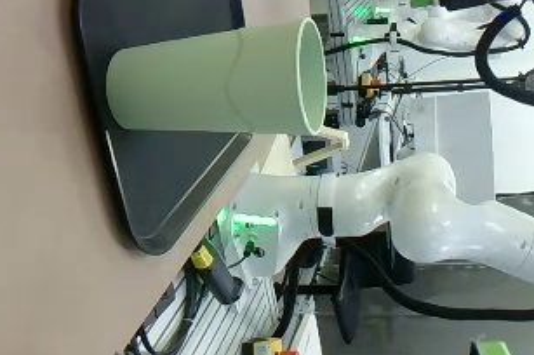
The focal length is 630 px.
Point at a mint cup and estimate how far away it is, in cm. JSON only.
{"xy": [256, 80], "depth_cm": 41.8}
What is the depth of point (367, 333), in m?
3.800
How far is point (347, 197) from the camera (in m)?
1.034
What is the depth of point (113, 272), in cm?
47.5
